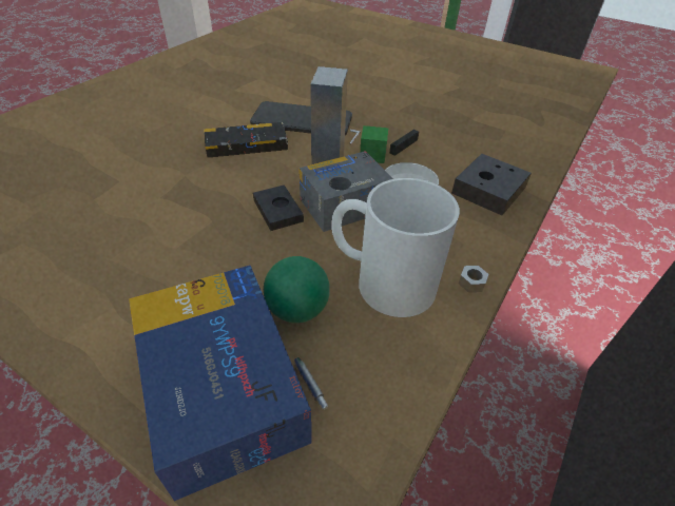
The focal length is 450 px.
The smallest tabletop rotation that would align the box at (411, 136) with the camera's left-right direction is 49 deg.
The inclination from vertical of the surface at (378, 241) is 0 deg.
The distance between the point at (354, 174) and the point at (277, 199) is 10.1 centimeters.
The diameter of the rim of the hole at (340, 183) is 2.6 centimeters.
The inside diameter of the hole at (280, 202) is 2.1 centimeters.
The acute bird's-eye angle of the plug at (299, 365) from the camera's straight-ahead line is 32 deg.
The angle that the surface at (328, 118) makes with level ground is 90 deg.
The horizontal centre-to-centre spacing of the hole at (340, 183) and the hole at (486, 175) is 19.8 centimeters.
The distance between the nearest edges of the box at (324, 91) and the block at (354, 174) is 1.6 centimeters.
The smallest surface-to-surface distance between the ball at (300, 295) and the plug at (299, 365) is 3.2 centimeters.
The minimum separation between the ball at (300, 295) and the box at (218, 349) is 0.4 centimeters.
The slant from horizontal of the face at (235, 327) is 0 deg.
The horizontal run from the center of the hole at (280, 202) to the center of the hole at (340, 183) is 7.2 centimeters.
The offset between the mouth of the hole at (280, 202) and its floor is 0.5 centimeters.
